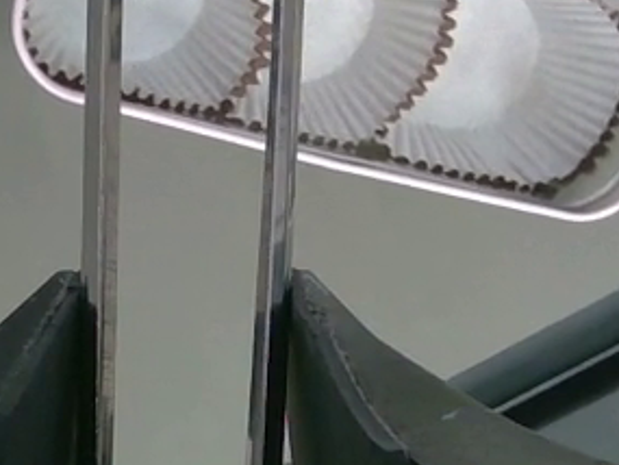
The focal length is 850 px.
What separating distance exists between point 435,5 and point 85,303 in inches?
5.85

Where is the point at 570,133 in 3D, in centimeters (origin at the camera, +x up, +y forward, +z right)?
(3.1, 27.4, 7.9)

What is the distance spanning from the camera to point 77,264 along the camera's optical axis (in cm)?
28.6

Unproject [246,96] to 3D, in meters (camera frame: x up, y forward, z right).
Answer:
(0.038, 0.239, -0.018)

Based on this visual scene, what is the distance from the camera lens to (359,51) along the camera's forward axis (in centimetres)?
24.4

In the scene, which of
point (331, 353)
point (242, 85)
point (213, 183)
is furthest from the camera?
point (213, 183)

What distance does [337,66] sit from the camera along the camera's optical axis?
0.802ft

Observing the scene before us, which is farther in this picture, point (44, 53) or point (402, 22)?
point (402, 22)

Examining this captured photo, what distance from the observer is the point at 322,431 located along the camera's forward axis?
0.107 meters

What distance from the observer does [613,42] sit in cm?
25.9

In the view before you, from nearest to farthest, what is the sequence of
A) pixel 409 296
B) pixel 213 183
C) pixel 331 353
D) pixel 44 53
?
pixel 331 353 < pixel 44 53 < pixel 213 183 < pixel 409 296

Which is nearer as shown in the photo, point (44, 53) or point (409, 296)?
point (44, 53)

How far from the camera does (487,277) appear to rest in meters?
0.324

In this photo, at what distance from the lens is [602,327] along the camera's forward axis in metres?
0.346

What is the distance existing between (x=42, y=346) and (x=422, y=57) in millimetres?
170

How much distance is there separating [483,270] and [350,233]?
5.3 centimetres

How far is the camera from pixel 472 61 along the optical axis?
0.908ft

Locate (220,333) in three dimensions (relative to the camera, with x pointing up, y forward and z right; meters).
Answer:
(-0.036, 0.310, -0.033)

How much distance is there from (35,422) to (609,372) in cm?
30.4

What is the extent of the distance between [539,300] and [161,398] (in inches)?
5.73

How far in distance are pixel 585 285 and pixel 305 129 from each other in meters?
0.144

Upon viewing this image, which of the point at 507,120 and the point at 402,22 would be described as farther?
the point at 507,120

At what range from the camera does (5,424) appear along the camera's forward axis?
0.080 metres
